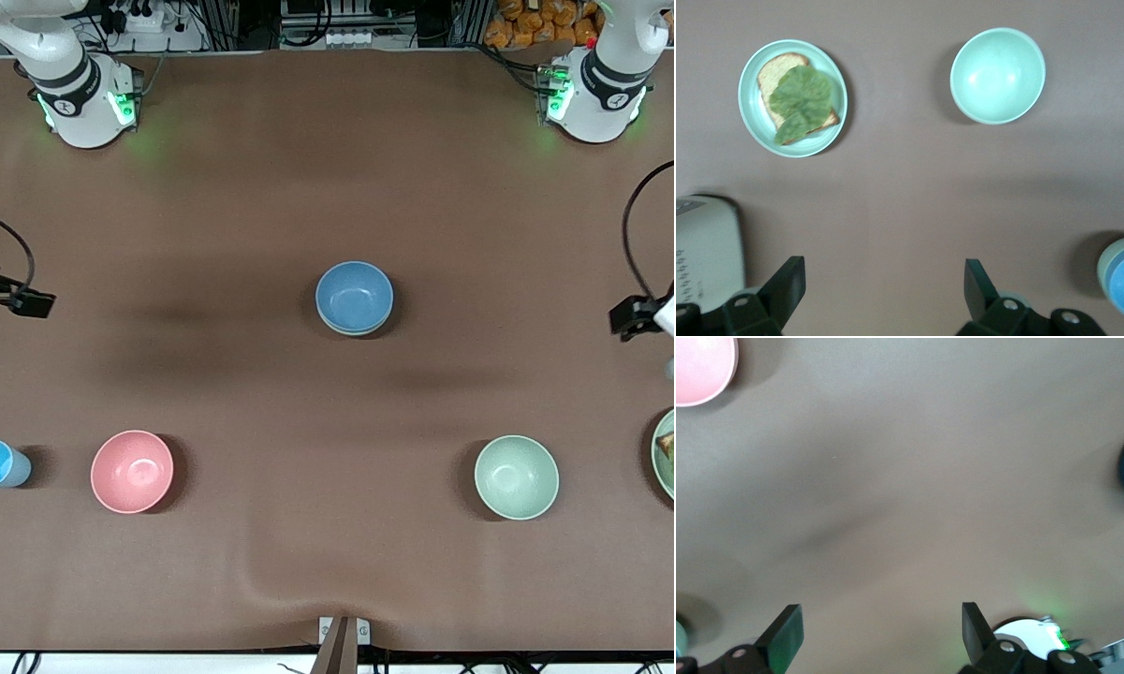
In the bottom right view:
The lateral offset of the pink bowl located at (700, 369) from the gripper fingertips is 0.21 meters to the left.
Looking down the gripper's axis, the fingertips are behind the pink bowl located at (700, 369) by 0.16 meters.
